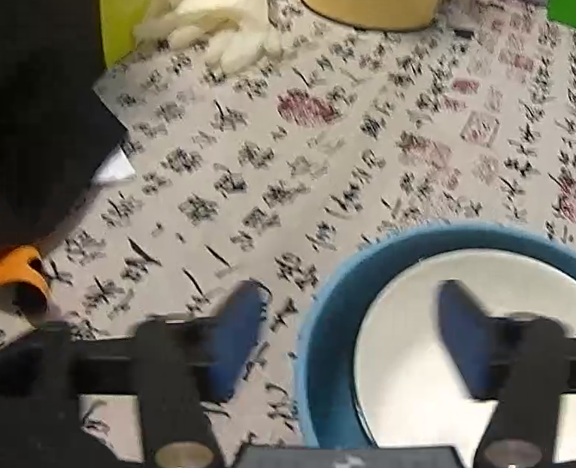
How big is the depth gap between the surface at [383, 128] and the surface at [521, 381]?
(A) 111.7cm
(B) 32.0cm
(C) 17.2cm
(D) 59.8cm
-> B
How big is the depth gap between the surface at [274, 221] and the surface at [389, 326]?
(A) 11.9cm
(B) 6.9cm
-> A
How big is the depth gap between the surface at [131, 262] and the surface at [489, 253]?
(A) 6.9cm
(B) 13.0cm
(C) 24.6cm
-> A
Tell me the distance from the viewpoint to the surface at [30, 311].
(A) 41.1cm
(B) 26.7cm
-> B
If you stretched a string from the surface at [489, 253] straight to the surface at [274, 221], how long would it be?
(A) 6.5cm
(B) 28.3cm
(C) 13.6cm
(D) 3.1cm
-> C
